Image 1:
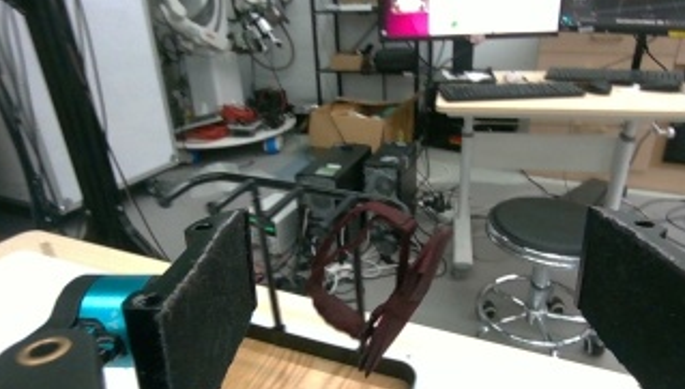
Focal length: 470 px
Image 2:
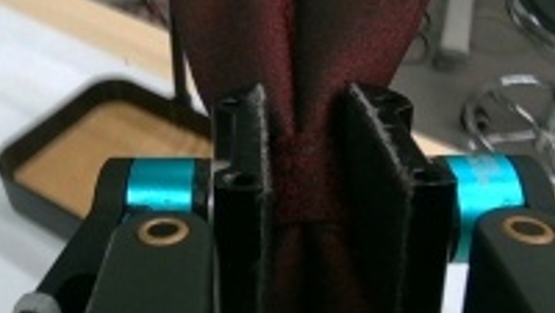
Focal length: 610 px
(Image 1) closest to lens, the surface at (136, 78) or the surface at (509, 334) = surface at (509, 334)
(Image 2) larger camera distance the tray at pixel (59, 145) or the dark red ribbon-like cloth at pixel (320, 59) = tray
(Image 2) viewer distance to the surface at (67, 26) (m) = 0.47
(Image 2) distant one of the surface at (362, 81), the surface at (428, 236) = surface at (362, 81)
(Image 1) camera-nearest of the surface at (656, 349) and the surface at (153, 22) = surface at (656, 349)
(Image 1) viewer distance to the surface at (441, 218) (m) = 2.08
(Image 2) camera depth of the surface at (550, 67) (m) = 1.61
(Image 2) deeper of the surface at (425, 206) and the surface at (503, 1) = surface at (503, 1)
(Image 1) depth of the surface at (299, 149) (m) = 3.09
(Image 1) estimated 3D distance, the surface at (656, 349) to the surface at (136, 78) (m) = 2.55
